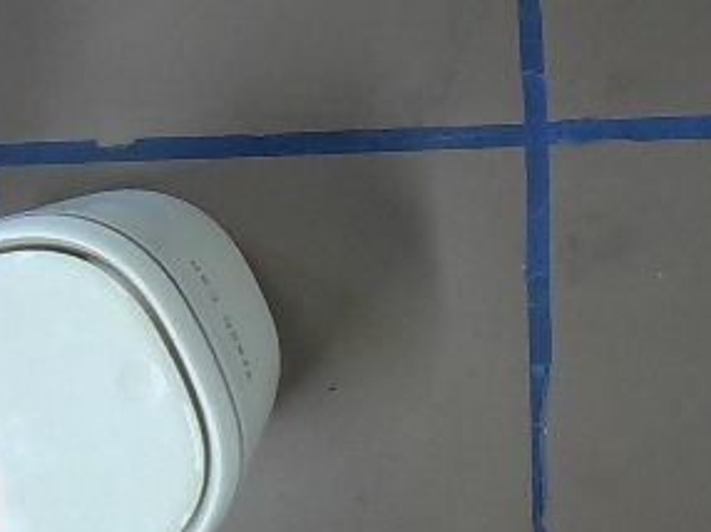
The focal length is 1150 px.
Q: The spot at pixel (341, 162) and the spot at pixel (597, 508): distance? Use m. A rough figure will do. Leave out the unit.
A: 0.19
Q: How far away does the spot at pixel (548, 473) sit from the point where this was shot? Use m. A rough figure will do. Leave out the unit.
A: 0.51
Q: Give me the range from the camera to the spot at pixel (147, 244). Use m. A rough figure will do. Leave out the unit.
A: 0.39
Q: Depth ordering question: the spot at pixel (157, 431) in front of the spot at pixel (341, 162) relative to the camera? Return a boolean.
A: True
